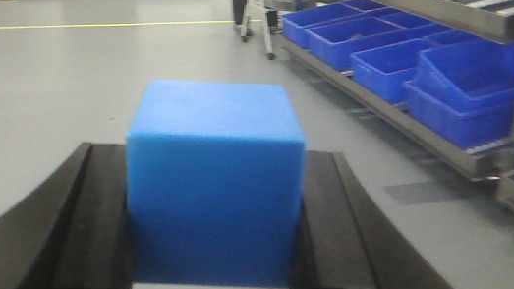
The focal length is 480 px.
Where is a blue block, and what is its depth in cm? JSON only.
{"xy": [216, 148], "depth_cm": 8.9}
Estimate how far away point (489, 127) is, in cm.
177.9
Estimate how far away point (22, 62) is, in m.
3.195
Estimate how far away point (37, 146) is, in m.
2.166
